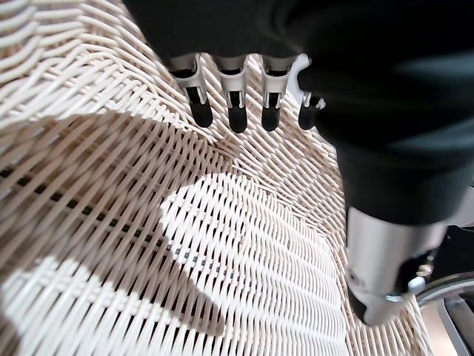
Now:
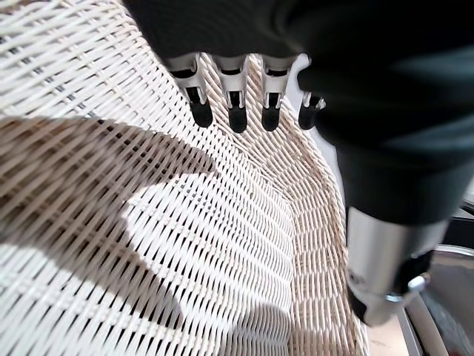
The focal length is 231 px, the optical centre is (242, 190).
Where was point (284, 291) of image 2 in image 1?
[342, 354]
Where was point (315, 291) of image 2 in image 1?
[376, 348]
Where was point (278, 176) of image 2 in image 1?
[310, 210]
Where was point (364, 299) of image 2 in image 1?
on the gripper
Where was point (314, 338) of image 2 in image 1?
out of view
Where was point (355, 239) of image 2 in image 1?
on the gripper
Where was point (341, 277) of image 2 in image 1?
[404, 328]
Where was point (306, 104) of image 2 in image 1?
on the gripper
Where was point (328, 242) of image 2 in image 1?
hidden
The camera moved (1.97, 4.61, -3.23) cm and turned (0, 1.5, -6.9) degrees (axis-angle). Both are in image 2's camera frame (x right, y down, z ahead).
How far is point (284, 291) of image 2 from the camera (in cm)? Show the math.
Match in image 1: (342, 354)
Lens distortion: small
With the camera's turn undone = (342, 354) rotated by (0, -1.5, 6.9) degrees = (315, 363)
Disparity in y = 363 − 291 = 72 px
Pixels from centre = 363 − 190 = 173 px
Depth = (focal length × move down − pixels from centre × move ahead) / disparity = (231 × 4.61 − 173 × (-3.23)) / 72 = (1064.91 − (-558.79)) / 72 = 1623.7 / 72 = 22.6 cm
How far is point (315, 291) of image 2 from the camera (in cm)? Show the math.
Match in image 1: (376, 348)
Lens distortion: small
With the camera's turn undone = (376, 348) rotated by (0, -1.5, 6.9) degrees = (349, 360)
Disparity in y = 360 − 291 = 69 px
Pixels from centre = 360 − 190 = 170 px
Depth = (focal length × move down − pixels from centre × move ahead) / disparity = (231 × 4.61 − 170 × (-3.23)) / 69 = (1064.91 − (-549.1)) / 69 = 1614.01 / 69 = 23.4 cm
